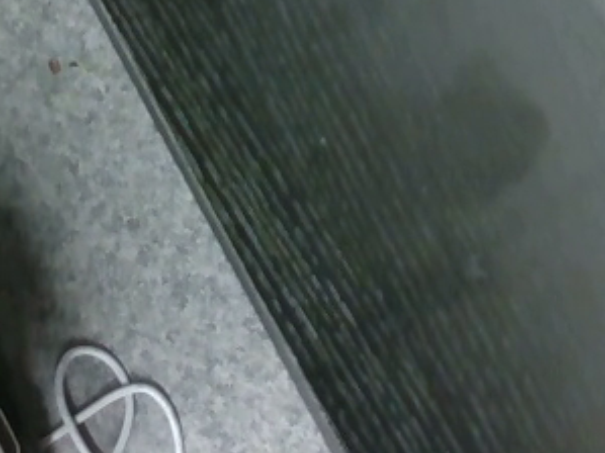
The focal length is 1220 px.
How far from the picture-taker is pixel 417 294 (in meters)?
0.40

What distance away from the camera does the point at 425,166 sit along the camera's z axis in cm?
40.9

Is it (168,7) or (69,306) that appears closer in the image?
(168,7)

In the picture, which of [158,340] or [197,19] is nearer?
[197,19]

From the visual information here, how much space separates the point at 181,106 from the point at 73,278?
2.290 feet

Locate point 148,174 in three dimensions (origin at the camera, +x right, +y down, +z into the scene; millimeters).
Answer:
(-138, -46, 1092)

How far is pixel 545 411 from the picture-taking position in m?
0.40

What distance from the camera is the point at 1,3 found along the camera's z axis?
43.76 inches

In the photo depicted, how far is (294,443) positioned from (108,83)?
0.36 meters

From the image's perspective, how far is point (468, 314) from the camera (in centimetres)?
40.2

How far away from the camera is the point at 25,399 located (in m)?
1.05

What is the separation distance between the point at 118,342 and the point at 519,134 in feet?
2.29

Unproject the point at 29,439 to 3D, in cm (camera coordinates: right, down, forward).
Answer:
(-23.2, 18.2, 104.4)

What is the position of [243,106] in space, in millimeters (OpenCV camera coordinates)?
(-19, -40, 401)

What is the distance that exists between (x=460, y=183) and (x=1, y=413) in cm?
68.3

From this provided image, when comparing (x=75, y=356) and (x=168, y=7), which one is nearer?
(x=168, y=7)

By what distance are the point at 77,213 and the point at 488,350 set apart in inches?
28.77

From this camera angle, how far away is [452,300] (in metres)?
0.40

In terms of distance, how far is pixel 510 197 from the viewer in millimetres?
413

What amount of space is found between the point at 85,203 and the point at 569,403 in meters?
0.74

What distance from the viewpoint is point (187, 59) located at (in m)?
0.40
